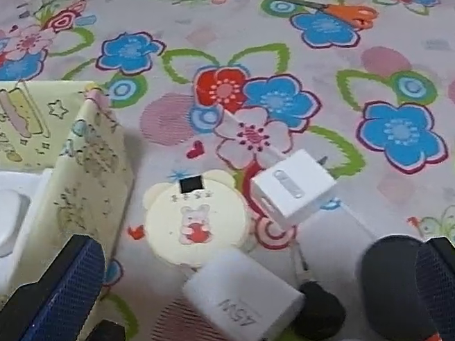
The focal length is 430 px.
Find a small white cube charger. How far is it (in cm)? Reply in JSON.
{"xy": [294, 192], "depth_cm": 28.3}
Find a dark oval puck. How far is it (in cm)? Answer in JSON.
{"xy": [391, 296], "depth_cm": 23.0}
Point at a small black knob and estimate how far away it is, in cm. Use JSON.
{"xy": [318, 317], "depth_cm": 23.9}
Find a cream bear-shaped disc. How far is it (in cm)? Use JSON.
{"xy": [197, 223], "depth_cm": 28.3}
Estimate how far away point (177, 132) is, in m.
0.356
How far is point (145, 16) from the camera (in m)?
0.496
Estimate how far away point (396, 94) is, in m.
0.390
